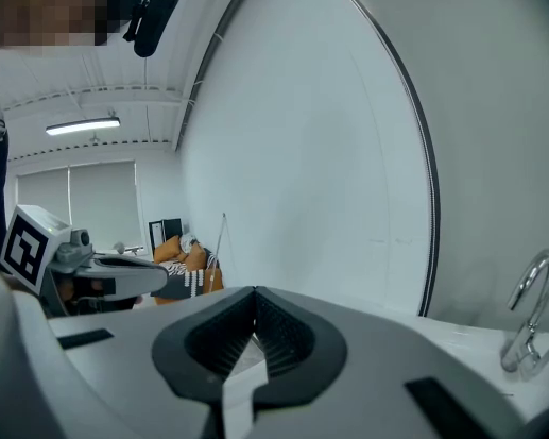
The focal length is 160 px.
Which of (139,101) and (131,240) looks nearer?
(139,101)

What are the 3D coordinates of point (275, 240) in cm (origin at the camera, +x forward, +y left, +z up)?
(75.6, -0.6, -10.1)

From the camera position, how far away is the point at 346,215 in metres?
0.454

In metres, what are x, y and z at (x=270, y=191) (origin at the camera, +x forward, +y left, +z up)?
(0.731, 0.019, 0.128)

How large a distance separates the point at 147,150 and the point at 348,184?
4.118 m

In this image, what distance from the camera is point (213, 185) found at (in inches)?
53.65

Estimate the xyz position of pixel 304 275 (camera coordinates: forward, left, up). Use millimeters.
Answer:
(636, -123, -230)

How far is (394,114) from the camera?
0.289 metres

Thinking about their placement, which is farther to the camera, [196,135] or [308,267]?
[196,135]

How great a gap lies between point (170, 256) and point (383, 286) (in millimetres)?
2678

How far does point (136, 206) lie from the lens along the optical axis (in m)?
2.805

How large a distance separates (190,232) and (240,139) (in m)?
2.550

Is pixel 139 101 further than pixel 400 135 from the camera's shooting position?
Yes

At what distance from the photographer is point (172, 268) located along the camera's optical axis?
1908 mm

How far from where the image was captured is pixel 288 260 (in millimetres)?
703

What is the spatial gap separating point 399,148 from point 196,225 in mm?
2435

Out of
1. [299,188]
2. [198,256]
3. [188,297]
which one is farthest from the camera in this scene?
[198,256]

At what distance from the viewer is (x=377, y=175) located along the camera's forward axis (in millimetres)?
363

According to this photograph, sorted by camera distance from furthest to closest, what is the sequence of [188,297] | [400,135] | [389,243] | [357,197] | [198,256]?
[198,256], [188,297], [357,197], [389,243], [400,135]

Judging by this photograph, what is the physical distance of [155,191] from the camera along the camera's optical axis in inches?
116.10

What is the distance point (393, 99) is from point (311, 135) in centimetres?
27.3

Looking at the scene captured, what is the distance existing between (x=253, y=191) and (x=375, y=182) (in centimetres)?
61.4

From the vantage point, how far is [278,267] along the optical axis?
770 millimetres
